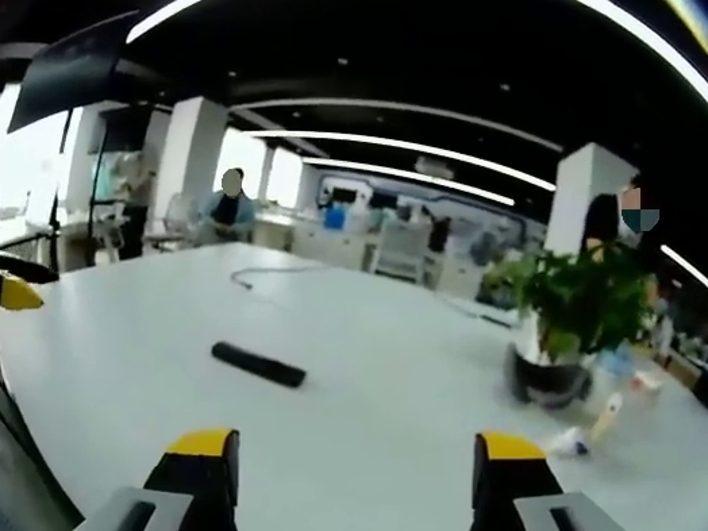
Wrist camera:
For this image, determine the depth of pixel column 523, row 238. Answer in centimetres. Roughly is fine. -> 407 cm
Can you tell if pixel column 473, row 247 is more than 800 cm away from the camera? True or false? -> false
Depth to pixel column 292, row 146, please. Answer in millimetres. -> 4892 mm
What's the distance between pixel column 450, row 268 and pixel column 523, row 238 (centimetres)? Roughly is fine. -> 242 cm
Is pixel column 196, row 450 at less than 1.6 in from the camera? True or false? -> false
